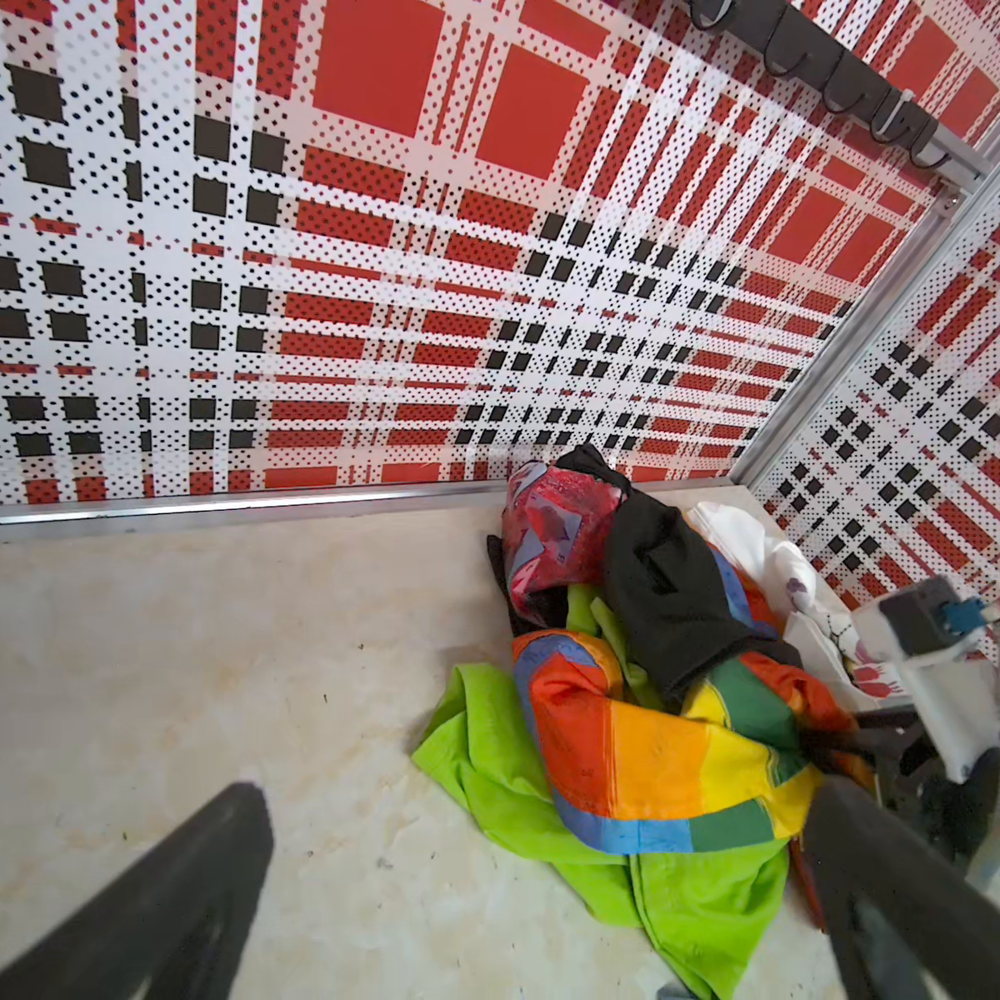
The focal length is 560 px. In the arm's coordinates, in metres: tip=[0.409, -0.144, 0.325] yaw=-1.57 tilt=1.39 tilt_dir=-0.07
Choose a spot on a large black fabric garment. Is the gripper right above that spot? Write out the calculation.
Large black fabric garment: at (662, 571)
Where the gripper would land: below the picture
Gap right in the picture ≈ 0.176 m
Gap up in the picture ≈ 0.278 m
Picture right, in the arm's axes = (cos(yaw), sin(yaw)) = (cos(-1.57), sin(-1.57)) = (0.001, -1.000)
Picture up, in the arm's axes = (-sin(yaw), cos(yaw)) = (1.000, 0.001)
Move = gap right · picture right + gap up · picture up = 0.176 · (0.001, -1.000) + 0.278 · (1.000, 0.001) = (0.278, -0.176) m
Target = tip + move = (0.409, -0.144) + (0.278, -0.176) = (0.687, -0.320) m
Distance to move = √(0.278² + (-0.176)²) = 0.329 m
Lined up (within 0.02 m)? 0.329 ≥ 0.02, so no
